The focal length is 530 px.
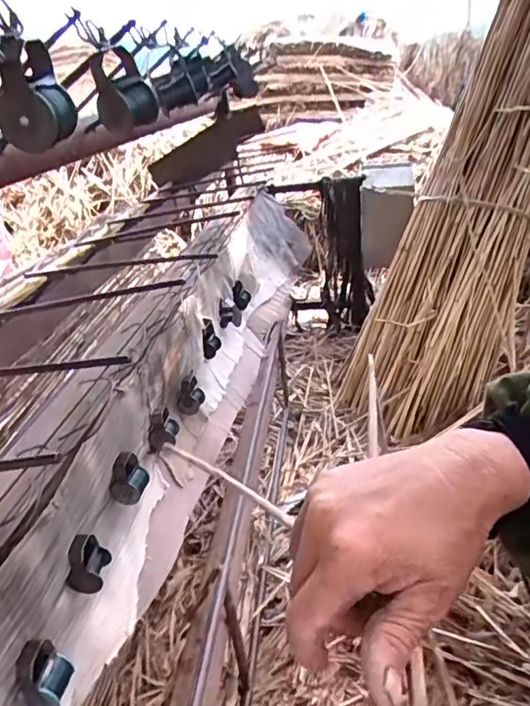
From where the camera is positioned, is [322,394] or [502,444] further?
[322,394]

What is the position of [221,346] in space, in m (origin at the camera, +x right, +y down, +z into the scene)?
(-0.103, -0.015, 1.268)

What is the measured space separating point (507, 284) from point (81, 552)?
1.619m

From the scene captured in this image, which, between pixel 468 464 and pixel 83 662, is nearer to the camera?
pixel 468 464

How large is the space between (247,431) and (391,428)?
484 mm

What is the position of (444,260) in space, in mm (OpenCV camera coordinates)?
(574, -296, 1694)

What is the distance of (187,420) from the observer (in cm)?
109.4

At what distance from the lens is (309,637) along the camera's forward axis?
23.7cm

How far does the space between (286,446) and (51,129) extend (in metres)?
1.417

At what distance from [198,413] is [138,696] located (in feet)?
1.740

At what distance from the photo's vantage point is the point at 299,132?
2.728m

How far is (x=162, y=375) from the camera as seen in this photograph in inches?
37.83

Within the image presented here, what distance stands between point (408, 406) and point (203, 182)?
93.3 centimetres

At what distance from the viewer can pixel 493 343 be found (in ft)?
5.574

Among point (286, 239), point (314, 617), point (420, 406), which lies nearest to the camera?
point (314, 617)

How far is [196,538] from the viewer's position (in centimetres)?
145.3

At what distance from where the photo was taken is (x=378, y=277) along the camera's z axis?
2.319 metres

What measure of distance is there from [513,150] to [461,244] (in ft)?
1.682

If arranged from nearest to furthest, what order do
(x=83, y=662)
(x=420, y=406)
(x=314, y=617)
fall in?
(x=314, y=617)
(x=83, y=662)
(x=420, y=406)

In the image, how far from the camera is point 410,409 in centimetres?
170.8

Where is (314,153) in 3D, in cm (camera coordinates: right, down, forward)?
(25.9, -103.5, 275.3)

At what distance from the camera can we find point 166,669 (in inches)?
39.84

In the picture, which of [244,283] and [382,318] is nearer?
[244,283]
